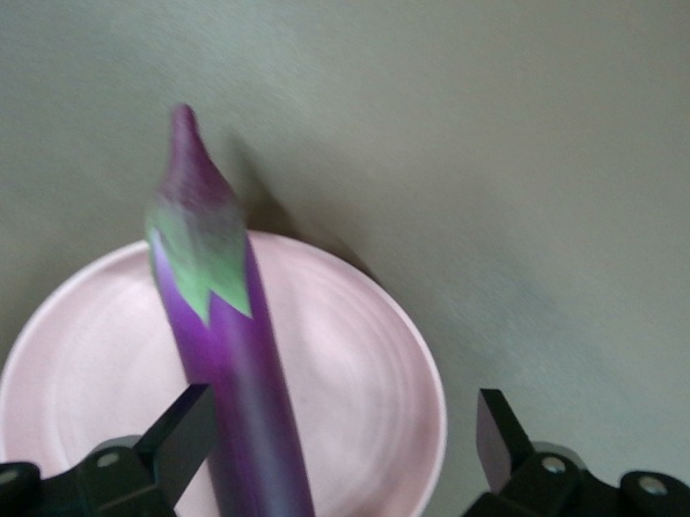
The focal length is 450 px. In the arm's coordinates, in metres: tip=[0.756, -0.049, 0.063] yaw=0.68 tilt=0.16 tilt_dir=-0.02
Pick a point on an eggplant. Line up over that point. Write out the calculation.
Eggplant: pixel (232, 367)
Going straight down, the gripper lands at: (338, 350)
Gap right in the picture ~ -0.041 m
Gap up in the picture ~ 0.018 m, ignoring height (the point only appears below the landing spot because of the viewpoint)
Picture right, in the arm's axes = (cos(yaw), sin(yaw)) = (cos(0.68), sin(0.68)) = (0.778, 0.629)
Picture up, in the arm's axes = (-sin(yaw), cos(yaw)) = (-0.629, 0.778)
Move = gap right * picture right + gap up * picture up = -0.041 * (0.778, 0.629) + 0.018 * (-0.629, 0.778) = (-0.043, -0.012) m
Target = tip + move = (0.756, -0.049) + (-0.043, -0.012) = (0.713, -0.061) m
Length of the move = sqrt((-0.043)**2 + (-0.012)**2) = 0.045 m
Lined up already (within 0.02 m)? 0.045 >= 0.02, so no
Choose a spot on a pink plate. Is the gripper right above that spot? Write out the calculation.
Pink plate: pixel (360, 367)
Going straight down, the gripper lands at: (338, 350)
Gap right in the picture ~ 0.010 m
Gap up in the picture ~ -0.010 m
Picture right, in the arm's axes = (cos(yaw), sin(yaw)) = (cos(0.68), sin(0.68)) = (0.778, 0.629)
Picture up, in the arm's axes = (-sin(yaw), cos(yaw)) = (-0.629, 0.778)
Move = gap right * picture right + gap up * picture up = 0.010 * (0.778, 0.629) + (-0.010) * (-0.629, 0.778) = (0.014, -0.001) m
Target = tip + move = (0.756, -0.049) + (0.014, -0.001) = (0.770, -0.050) m
Length of the move = sqrt(0.014**2 + (-0.001)**2) = 0.014 m
Lined up (within 0.02 m)? 0.014 < 0.02, so yes
